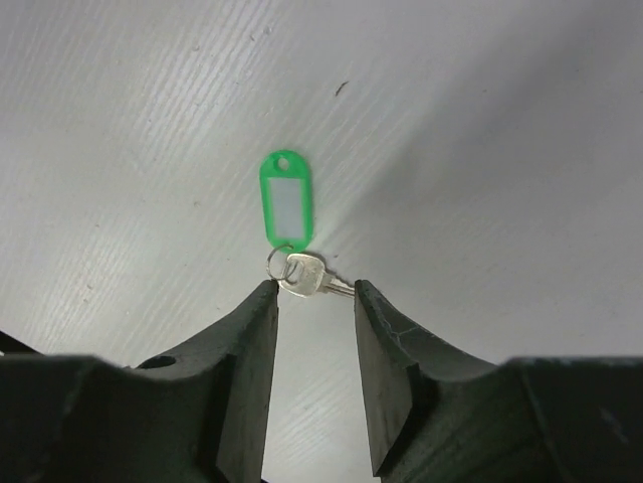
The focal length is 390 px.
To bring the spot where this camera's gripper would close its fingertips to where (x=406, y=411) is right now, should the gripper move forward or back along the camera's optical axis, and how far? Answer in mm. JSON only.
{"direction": "back", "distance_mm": 87}

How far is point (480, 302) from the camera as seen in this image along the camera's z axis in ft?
0.637

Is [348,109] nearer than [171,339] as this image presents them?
Yes

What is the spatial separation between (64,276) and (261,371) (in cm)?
16.4

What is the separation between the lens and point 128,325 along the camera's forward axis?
0.727ft

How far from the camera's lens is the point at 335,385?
228mm

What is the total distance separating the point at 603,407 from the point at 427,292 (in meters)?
0.165

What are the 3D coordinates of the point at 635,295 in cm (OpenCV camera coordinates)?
(15.0, 2.5, 18.5)

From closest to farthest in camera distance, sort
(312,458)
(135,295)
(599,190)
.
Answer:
(599,190), (135,295), (312,458)

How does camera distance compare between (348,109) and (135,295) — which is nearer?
(348,109)

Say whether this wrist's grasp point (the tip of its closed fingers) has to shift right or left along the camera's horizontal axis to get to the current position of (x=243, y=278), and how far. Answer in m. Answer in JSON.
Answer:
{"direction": "left", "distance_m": 0.038}

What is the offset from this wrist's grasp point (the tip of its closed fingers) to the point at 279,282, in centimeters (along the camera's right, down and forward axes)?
(-1.9, 0.3, 4.9)

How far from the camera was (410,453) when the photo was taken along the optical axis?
0.069 metres

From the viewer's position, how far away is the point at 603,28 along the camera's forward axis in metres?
0.141

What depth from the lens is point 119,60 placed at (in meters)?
0.160

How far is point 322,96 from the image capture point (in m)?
0.159

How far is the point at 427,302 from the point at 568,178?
0.273 feet

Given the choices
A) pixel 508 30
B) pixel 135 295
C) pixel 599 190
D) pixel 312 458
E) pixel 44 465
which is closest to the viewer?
pixel 44 465

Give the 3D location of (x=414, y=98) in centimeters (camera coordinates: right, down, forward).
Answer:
(3.7, -5.8, 15.6)

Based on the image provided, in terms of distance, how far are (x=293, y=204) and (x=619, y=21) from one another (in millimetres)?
140

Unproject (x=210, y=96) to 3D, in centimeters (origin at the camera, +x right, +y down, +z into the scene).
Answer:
(-4.6, -6.1, 16.3)

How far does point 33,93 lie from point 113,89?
3.7cm

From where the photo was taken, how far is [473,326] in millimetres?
201

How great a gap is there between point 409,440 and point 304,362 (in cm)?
16.2

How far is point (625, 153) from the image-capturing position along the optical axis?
0.519ft

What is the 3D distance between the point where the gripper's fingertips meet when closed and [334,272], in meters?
0.046

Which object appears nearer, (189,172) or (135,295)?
(189,172)
